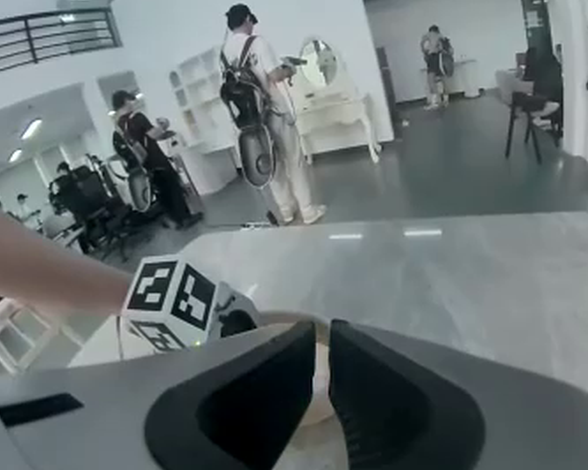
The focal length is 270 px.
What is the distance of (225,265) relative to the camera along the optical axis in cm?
76.5

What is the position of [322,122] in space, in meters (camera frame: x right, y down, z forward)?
(0.316, -1.301, 2.904)

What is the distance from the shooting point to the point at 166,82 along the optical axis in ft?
11.26

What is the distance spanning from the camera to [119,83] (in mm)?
3572

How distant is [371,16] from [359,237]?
524.6 centimetres

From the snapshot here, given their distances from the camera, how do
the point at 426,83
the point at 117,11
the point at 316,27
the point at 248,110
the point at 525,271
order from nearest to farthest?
the point at 525,271 → the point at 248,110 → the point at 316,27 → the point at 117,11 → the point at 426,83

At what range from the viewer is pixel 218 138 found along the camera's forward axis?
11.626ft

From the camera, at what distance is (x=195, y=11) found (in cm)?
269.4

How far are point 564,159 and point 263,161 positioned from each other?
2.60 m

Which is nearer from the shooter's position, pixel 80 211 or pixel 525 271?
pixel 525 271

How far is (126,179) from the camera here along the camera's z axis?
3286 mm

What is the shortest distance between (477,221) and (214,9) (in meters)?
3.81

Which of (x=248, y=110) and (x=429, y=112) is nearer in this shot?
(x=248, y=110)

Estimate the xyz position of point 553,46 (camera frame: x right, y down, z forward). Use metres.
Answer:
(5.086, -3.495, 2.945)

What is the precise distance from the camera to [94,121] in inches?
131.17

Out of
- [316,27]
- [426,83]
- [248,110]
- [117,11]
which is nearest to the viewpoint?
[248,110]

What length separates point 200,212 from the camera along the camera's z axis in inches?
129.80

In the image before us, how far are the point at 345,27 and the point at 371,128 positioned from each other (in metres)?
1.23

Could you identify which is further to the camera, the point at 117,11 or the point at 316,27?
the point at 117,11

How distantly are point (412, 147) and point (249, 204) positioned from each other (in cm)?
204.8

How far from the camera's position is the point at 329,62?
2685mm

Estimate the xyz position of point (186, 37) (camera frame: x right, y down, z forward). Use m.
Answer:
(-1.565, -2.613, 2.950)

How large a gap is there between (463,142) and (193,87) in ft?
11.71
